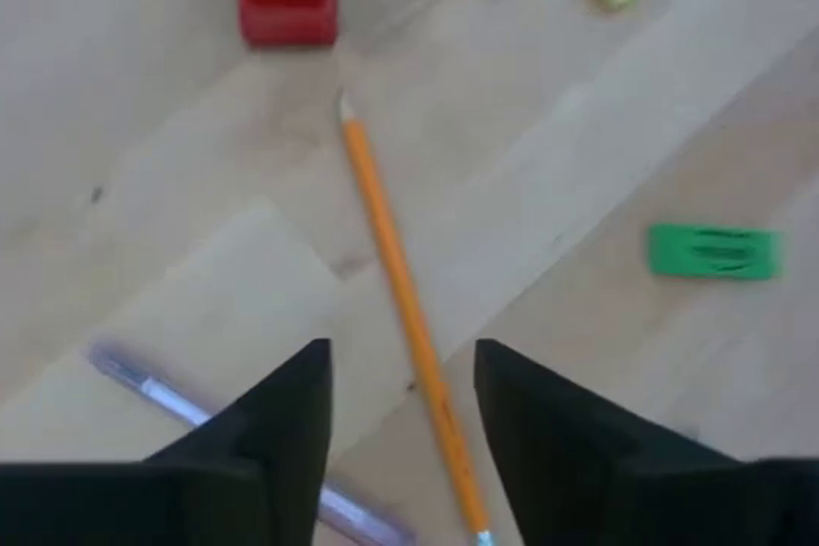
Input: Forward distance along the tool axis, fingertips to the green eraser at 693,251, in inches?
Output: 3.4 in.
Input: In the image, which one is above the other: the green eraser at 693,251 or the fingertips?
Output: The green eraser at 693,251.
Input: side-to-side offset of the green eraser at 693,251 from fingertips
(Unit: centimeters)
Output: Right by 11.9 cm.
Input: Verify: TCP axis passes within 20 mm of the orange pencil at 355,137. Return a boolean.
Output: False
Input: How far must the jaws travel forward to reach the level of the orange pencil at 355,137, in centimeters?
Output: 10.0 cm.
